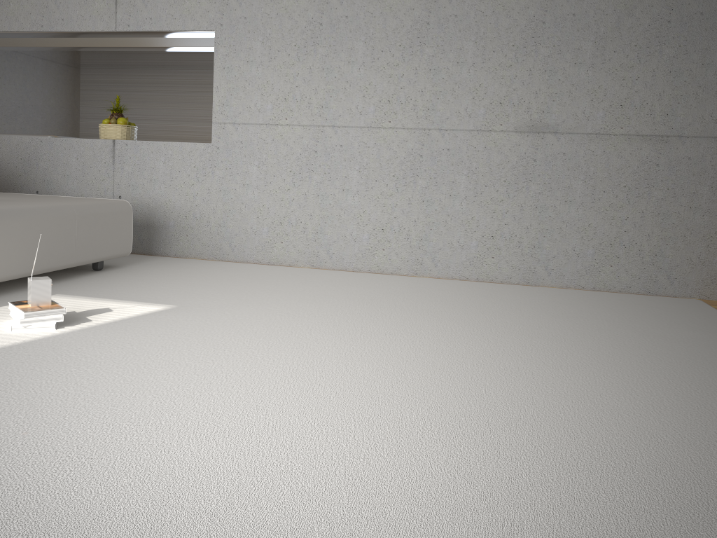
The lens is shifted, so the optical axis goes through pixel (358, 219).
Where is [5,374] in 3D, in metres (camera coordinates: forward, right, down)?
(2.32, -1.32, 0.58)

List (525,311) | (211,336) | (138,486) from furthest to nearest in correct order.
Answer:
(525,311) > (211,336) > (138,486)

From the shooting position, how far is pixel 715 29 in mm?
4436

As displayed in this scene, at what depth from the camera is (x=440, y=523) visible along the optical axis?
1.45 meters

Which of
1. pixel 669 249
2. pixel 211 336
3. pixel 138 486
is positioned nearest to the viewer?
pixel 138 486

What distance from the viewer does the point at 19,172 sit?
5756 millimetres

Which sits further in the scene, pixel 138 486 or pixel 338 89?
pixel 338 89

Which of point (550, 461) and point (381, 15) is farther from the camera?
point (381, 15)

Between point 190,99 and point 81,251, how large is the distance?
594cm

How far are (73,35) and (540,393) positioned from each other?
526cm

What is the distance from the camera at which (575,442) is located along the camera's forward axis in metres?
1.94

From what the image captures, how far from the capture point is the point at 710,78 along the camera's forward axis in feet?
14.6

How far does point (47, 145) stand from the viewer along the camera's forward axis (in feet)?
18.6

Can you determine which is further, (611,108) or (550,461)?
(611,108)

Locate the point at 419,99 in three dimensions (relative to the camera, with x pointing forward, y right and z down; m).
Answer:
(4.92, 0.48, -0.95)

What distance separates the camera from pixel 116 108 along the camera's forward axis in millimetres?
5932

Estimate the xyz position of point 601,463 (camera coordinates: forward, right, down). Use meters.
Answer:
(1.80, 0.71, 0.71)

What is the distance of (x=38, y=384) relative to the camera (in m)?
2.23

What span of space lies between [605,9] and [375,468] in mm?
4057

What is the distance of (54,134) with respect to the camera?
965 cm

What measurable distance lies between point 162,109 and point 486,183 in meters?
6.67

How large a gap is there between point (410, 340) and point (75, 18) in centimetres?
443

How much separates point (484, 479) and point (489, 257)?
3.30 metres
